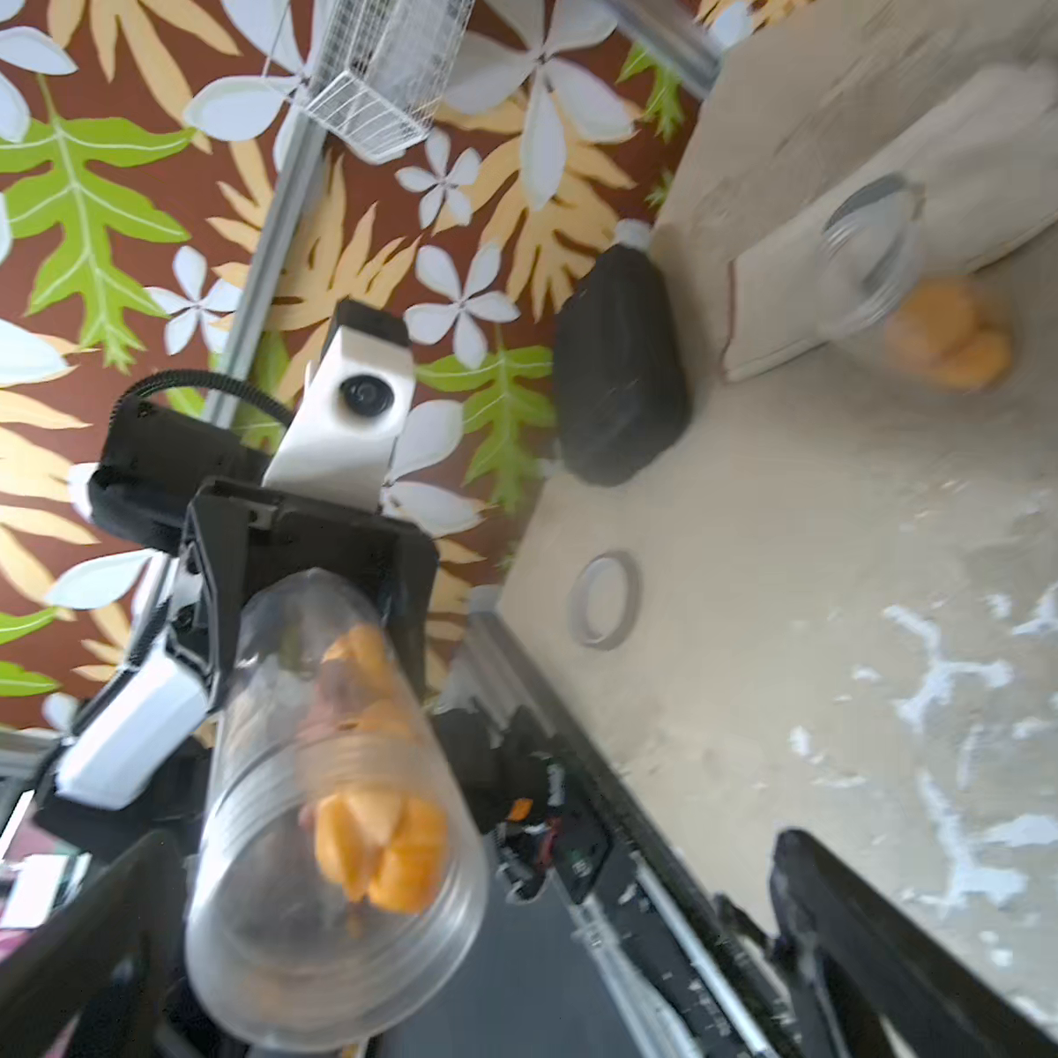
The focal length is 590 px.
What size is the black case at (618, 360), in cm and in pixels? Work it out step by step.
Physical span ~ 24.7 cm
Edge pixels: (606, 251), (631, 476)
Span in the image = sqrt((631 - 606)**2 + (476 - 251)**2) = 226 px
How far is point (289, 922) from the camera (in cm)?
12.6
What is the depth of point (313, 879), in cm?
12.7
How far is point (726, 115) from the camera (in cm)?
66.2
